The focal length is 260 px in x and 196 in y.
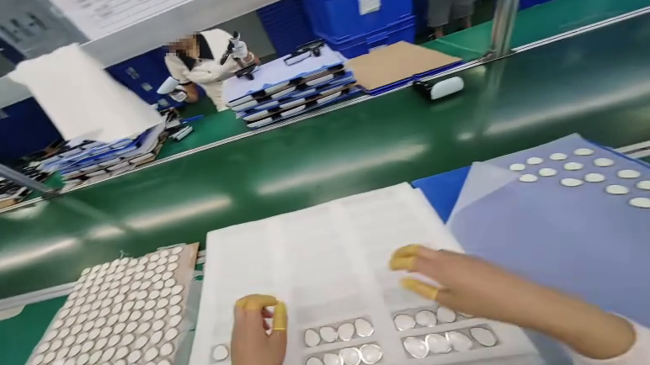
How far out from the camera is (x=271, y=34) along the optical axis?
345.3cm

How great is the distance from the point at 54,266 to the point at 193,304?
1145 millimetres

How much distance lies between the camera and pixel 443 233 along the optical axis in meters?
0.50

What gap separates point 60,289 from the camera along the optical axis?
26.61 inches

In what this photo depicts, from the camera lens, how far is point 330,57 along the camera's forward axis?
3.240 feet

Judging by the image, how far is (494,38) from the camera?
92.0cm

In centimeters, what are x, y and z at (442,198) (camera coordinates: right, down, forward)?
(23.6, 4.2, 57.3)

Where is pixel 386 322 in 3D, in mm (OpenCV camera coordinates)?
(88, 275, 425)

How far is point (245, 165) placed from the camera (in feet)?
4.61

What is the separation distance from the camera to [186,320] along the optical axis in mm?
527

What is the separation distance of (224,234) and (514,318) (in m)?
0.52

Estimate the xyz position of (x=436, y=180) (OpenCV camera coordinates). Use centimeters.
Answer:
(24.9, -0.9, 63.3)

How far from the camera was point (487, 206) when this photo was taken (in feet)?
1.68

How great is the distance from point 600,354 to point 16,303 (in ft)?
3.91

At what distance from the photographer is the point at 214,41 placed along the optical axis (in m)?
1.12

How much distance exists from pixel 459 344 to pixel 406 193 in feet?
1.04
